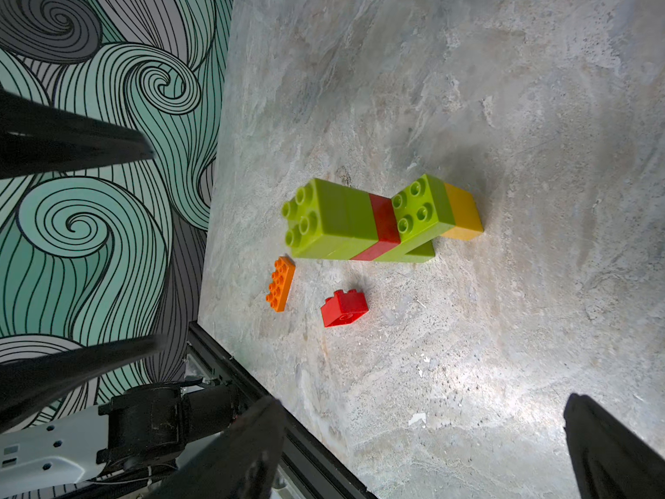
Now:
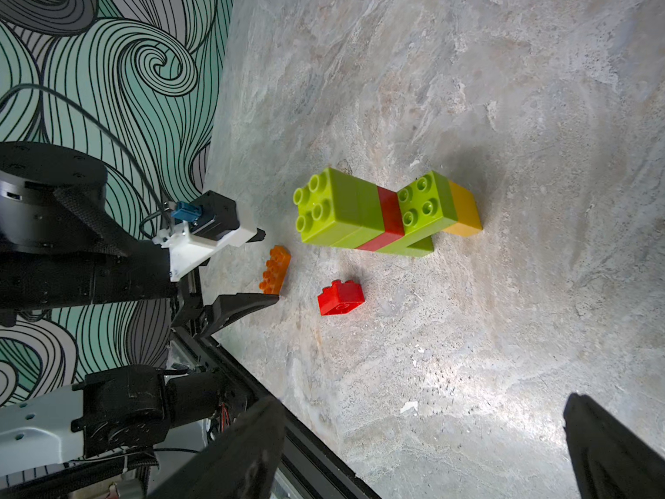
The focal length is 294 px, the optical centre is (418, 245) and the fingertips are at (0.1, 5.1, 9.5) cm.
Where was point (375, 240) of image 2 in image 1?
[370, 250]
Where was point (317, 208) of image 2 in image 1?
[304, 221]
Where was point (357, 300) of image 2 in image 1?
[361, 310]
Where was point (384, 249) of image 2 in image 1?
[381, 258]
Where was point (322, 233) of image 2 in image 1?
[312, 247]
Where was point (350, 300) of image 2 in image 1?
[353, 310]
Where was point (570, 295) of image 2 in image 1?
[579, 298]
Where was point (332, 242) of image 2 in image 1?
[324, 254]
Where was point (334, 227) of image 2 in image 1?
[323, 240]
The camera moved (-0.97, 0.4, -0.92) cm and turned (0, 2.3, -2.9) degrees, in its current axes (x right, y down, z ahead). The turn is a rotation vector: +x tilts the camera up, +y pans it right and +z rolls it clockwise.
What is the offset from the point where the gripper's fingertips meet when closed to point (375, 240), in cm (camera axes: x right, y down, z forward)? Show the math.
Match in image 1: (370, 250)
Lens distortion: small
With the camera's turn undone = (370, 250) rotated by (0, -2.3, 2.9) degrees = (358, 247)
Shift in x = 358 − 375 = -17 px
Pixels from centre = 358 − 418 = -60 px
Depth = (focal length × move right − pixels from centre × move ahead) / shift = (294 × (-0.97) − (-60) × (-0.92)) / (-17) = (-285.18 − 55.2) / (-17) = -340.38 / (-17) = 20.0 cm
Right of the camera = (x − centre x) × depth / focal length = (375 − 418) × 20.0 / 294 = -2.9 cm
Down from the camera = (y − centre y) × depth / focal length = (240 − 245) × 20.0 / 294 = -0.3 cm
Offset = (right, down, depth) − fingertips = (-2.9, -0.3, 20.0) − (0.1, 5.1, 9.5) = (-3.0, -5.4, 10.5) cm
Between the fingers? no
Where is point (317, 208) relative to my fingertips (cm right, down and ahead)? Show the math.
Match in image 1: (304, 221)
Lens distortion: small
With the camera's turn undone = (304, 221) rotated by (0, -2.3, 2.9) degrees = (292, 214)
Shift in x = 292 − 317 = -25 px
Pixels from centre = 292 − 418 = -126 px
Depth = (focal length × move right − pixels from centre × move ahead) / shift = (294 × (-0.97) − (-126) × (-0.92)) / (-25) = (-285.18 − 115.92) / (-25) = -401.1 / (-25) = 16.0 cm
Right of the camera = (x − centre x) × depth / focal length = (317 − 418) × 16.0 / 294 = -5.5 cm
Down from the camera = (y − centre y) × depth / focal length = (208 − 245) × 16.0 / 294 = -2.0 cm
Offset = (right, down, depth) − fingertips = (-5.5, -2.0, 16.0) − (0.1, 5.1, 9.5) = (-5.6, -7.1, 6.5) cm
Between the fingers? no
